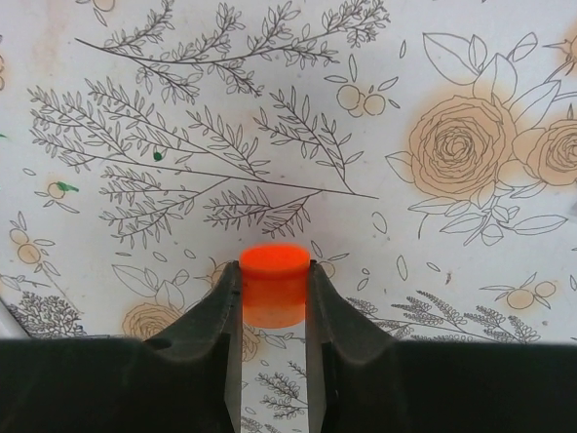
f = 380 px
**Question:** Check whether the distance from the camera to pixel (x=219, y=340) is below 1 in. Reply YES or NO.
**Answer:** NO

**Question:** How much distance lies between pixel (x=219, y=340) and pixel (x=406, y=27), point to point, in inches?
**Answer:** Roughly 5.0 in

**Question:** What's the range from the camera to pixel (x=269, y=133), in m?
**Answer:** Roughly 0.158 m

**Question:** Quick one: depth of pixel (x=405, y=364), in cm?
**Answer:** Roughly 4.0 cm

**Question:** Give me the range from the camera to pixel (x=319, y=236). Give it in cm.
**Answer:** Roughly 17.2 cm

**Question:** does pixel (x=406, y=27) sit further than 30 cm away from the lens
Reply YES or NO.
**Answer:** NO

